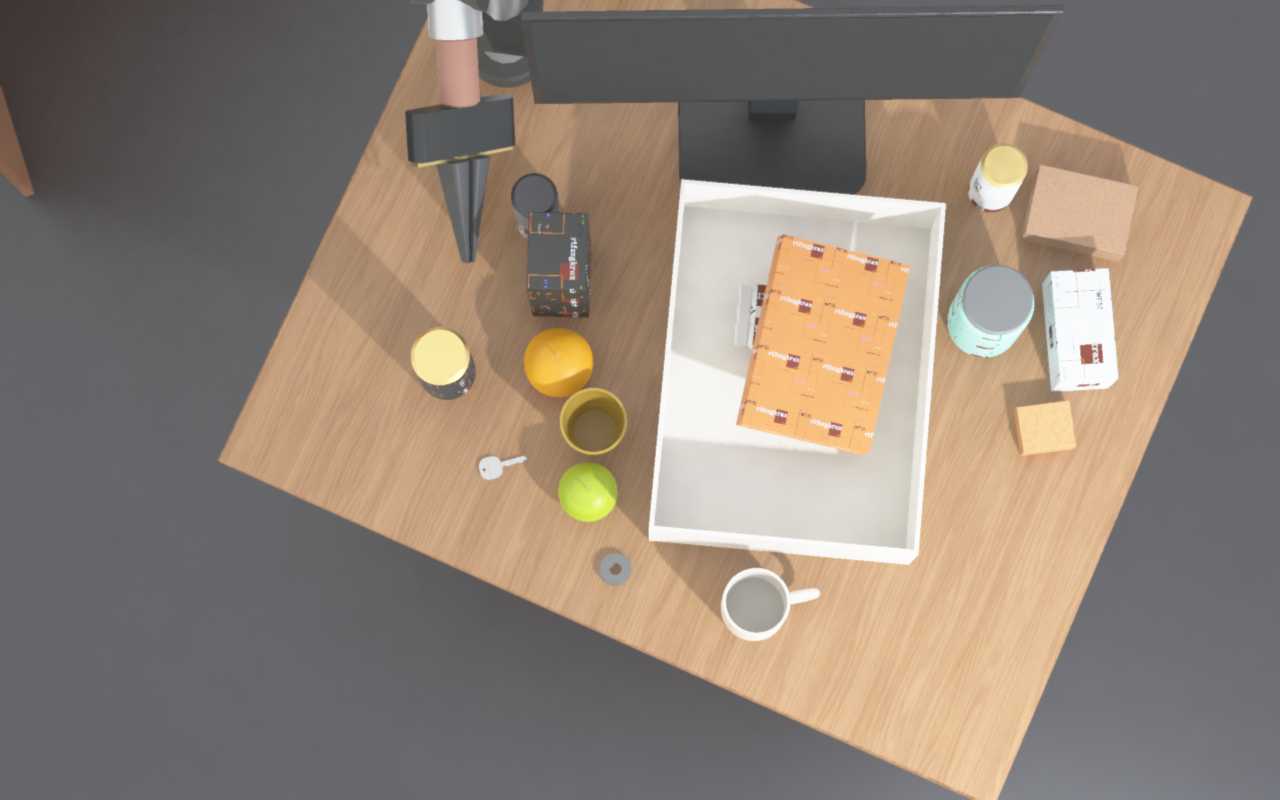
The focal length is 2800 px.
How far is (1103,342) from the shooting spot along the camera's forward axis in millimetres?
3194

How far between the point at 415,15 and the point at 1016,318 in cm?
142.6

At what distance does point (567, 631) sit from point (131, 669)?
0.637 metres

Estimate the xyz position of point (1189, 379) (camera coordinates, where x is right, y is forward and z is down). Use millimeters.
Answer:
(812, 4144, -30)

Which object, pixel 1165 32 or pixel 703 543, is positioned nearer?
pixel 703 543

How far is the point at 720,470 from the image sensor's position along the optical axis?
3245 mm

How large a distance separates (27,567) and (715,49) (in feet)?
5.349

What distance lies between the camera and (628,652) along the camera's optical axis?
13.406ft

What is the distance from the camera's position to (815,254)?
3159 millimetres

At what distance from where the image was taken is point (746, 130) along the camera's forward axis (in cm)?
329.8

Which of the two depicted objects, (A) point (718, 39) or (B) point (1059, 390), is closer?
(A) point (718, 39)

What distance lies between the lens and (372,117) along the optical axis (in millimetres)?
4207

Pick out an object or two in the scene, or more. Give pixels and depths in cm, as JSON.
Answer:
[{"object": "box", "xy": [1044, 428], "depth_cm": 322.6}, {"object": "cup", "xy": [593, 421], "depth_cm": 325.3}]

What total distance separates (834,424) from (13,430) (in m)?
1.508

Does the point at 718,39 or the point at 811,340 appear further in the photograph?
the point at 811,340

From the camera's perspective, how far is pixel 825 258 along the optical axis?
316.0 centimetres

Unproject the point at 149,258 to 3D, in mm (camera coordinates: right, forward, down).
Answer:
(-730, 4175, -211)

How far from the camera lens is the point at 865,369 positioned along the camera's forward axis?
3.162 metres
